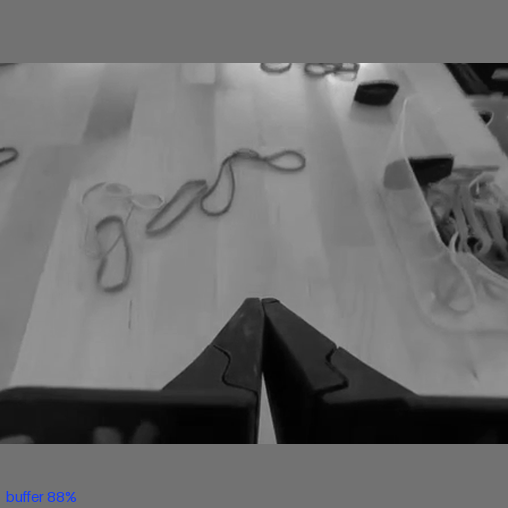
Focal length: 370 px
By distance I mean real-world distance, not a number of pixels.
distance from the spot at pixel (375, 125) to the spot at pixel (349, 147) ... 0.058 m
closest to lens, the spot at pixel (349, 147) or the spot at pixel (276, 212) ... the spot at pixel (276, 212)
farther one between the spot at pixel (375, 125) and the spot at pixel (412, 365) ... the spot at pixel (375, 125)
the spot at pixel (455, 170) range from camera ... 0.381 m
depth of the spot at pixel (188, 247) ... 0.309 m
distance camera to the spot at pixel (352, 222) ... 0.350 m
